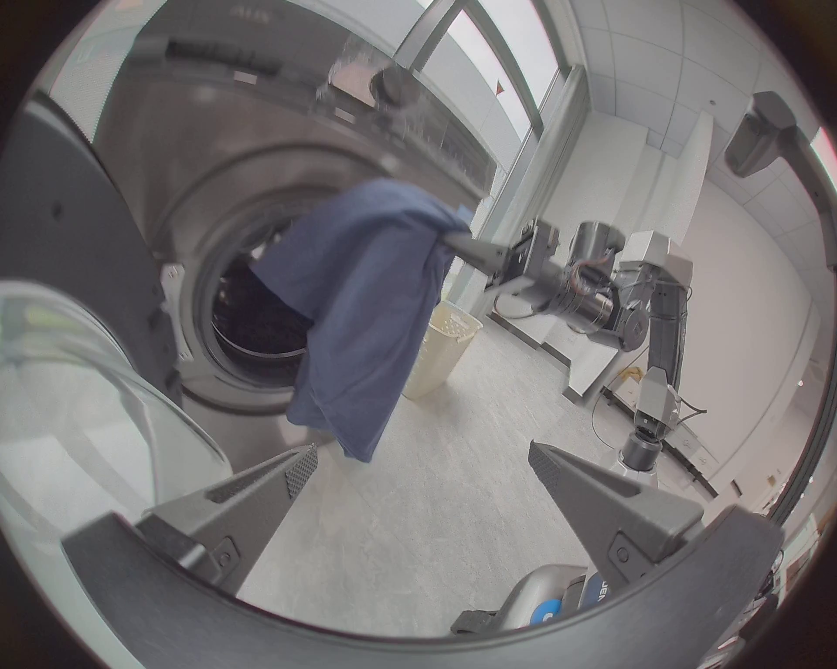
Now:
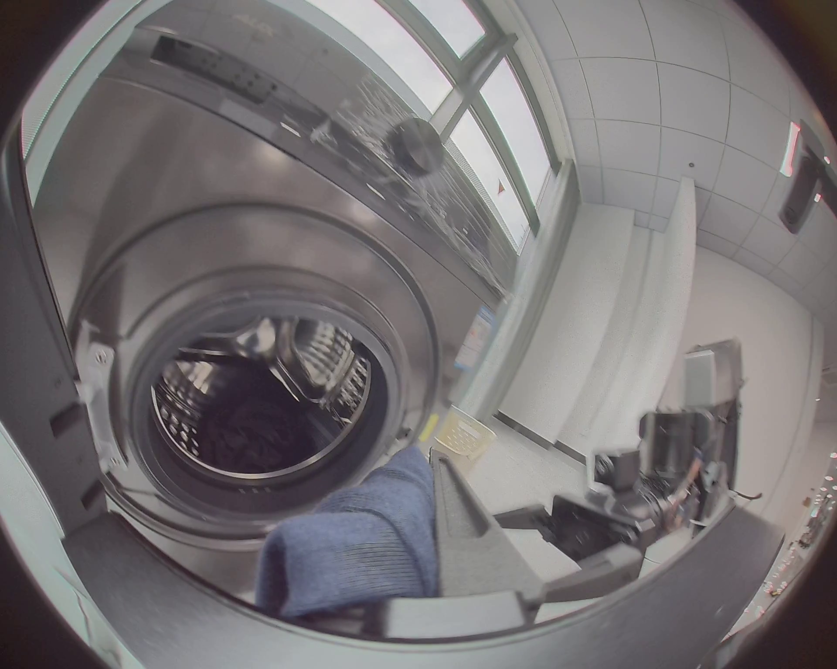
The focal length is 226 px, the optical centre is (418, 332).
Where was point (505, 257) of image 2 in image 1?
[482, 163]
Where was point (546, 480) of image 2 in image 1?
[531, 373]
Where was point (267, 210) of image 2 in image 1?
[288, 151]
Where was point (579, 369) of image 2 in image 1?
hidden
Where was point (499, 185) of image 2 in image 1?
[498, 85]
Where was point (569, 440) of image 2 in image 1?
[556, 342]
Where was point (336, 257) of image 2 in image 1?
[339, 176]
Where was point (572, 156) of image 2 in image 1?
[583, 62]
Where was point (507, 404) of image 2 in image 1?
[500, 306]
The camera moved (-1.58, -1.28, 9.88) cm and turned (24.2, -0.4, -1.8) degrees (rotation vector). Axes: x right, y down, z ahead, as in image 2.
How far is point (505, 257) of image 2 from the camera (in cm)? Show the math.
Match in image 1: (482, 163)
Lens distortion: too large to triangulate
Estimated depth ≈ 35.5 cm
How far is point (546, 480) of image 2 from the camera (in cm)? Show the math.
Match in image 1: (531, 373)
Lens distortion: too large to triangulate
Estimated depth ≈ 132.5 cm
